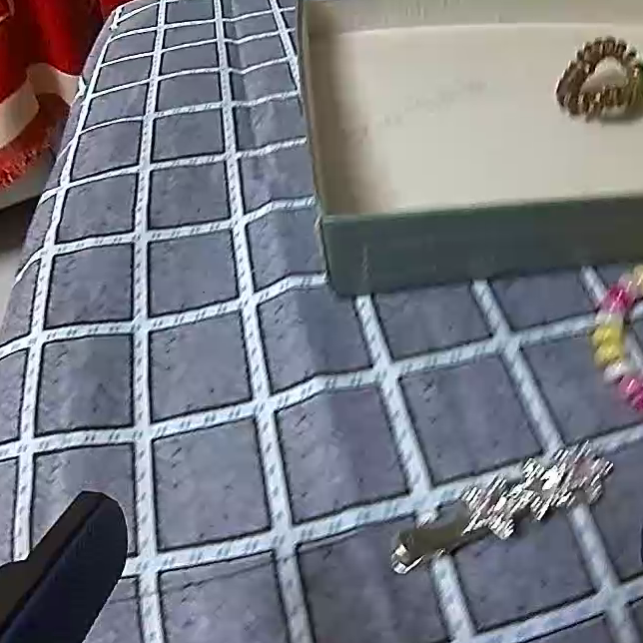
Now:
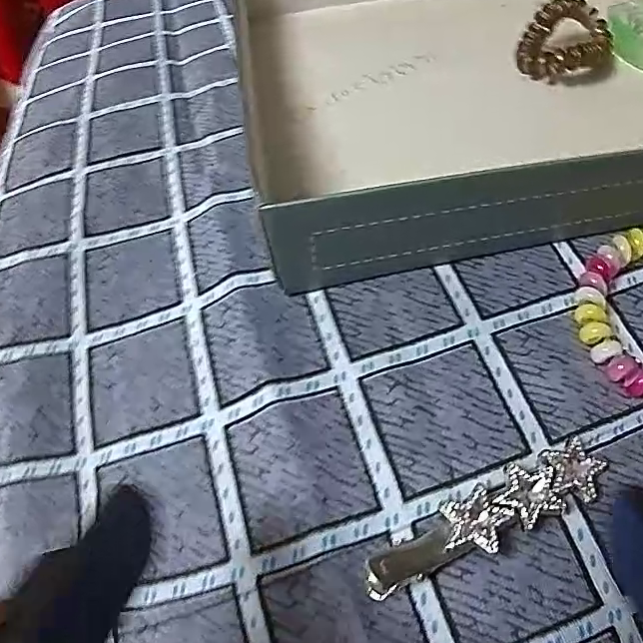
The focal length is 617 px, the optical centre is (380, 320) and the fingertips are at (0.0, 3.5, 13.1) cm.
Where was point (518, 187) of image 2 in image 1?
[551, 216]
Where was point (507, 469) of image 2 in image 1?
[523, 466]
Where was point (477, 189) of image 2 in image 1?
[515, 216]
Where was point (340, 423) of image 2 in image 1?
[379, 415]
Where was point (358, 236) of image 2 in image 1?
[406, 250]
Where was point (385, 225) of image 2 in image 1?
[431, 242]
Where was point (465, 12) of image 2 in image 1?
[513, 44]
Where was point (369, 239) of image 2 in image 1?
[416, 254]
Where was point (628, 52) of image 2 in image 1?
out of view
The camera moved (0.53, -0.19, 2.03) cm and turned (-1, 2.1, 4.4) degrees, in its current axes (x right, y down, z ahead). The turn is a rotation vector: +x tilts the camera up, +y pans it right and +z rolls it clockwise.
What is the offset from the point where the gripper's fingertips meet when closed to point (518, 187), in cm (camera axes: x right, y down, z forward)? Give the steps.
Match in image 1: (551, 216)
Lens distortion: small
With the camera's turn undone = (551, 216) rotated by (1, -2.1, -4.4) degrees = (519, 194)
Shift in y = 194 - 187 = 7 px, too small to triangulate
Depth ~ 16.5 cm
Right of the camera ~ 3.8 cm
Down from the camera ~ -3.7 cm
Offset = (right, down, depth) - fingertips = (3.8, -3.7, 16.5) - (0.0, 3.5, 13.1) = (3.8, -7.2, 3.4) cm
Would closing now pinch that exact spot? no
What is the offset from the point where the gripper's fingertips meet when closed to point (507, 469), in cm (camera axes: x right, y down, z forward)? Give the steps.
Match in image 1: (523, 466)
Lens distortion: small
With the camera's turn undone = (523, 466) rotated by (1, -2.1, -4.4) degrees = (509, 443)
Shift in y = 443 - 469 = -26 px
Pixels from centre = 443 - 320 = 123 px
Depth = (focal length * move down - pixels from centre * move ahead) / shift = (617 * (-0.19) - 123 * 2.03) / (-26) = (-117.23 - 249.69) / (-26) = -366.92 / (-26) = 14.1 cm
Right of the camera = (x - centre x) * depth / focal length = (507 - 380) * 14.1 / 617 = 2.9 cm
Down from the camera = (y - centre y) * depth / focal length = (469 - 320) * 14.1 / 617 = 3.4 cm
Offset = (right, down, depth) - fingertips = (2.9, 3.4, 14.1) - (0.0, 3.5, 13.1) = (2.9, -0.1, 1.0) cm
Would closing now pinch that exact spot? maybe
